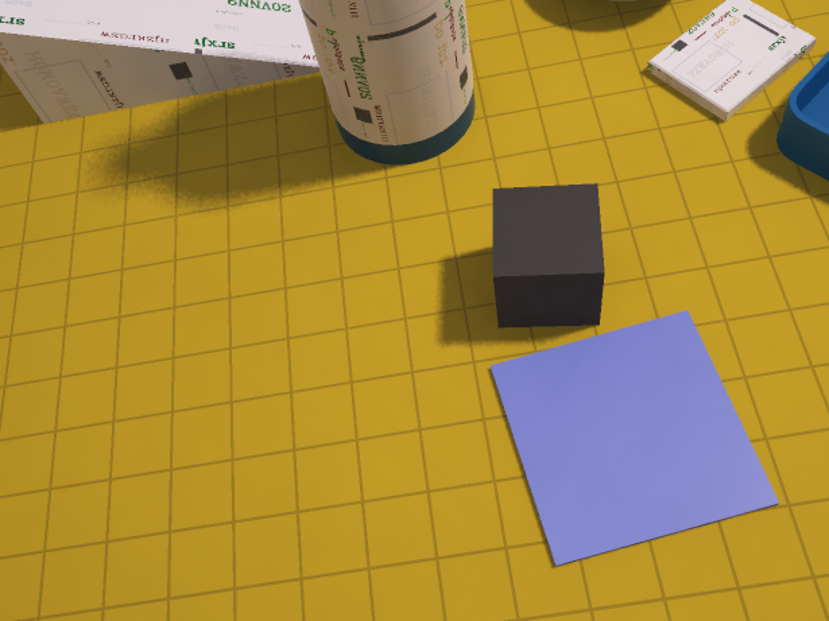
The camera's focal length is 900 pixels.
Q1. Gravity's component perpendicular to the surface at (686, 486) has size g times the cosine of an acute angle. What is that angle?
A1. About 0 deg

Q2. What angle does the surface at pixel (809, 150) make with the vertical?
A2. About 0 deg

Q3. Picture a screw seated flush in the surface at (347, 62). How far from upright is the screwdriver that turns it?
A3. About 90 deg

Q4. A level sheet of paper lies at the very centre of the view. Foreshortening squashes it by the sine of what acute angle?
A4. About 60 deg

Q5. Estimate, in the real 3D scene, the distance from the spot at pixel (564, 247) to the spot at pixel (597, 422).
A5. About 3 in

